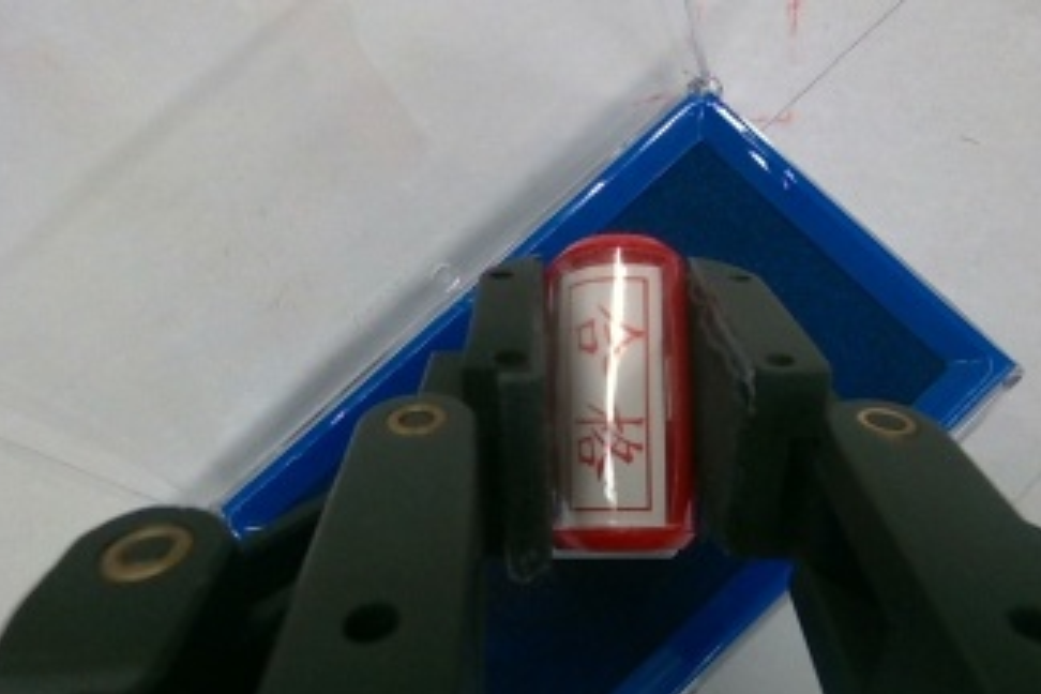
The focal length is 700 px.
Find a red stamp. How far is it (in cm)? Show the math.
Pixel: (618, 393)
Edge pixels: (616, 235), (625, 556)
Span in the image = √((625 - 616)² + (556 - 235)²) = 321 px
Actual span ≈ 4.8 cm
Distance = focal length × actual span / span in the image = 700 × 4.8 / 321 = 10.5 cm
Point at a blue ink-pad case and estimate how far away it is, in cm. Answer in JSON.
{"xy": [853, 313], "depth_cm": 13.4}
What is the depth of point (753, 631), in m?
0.138
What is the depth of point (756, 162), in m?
0.140
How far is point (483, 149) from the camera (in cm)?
16.3
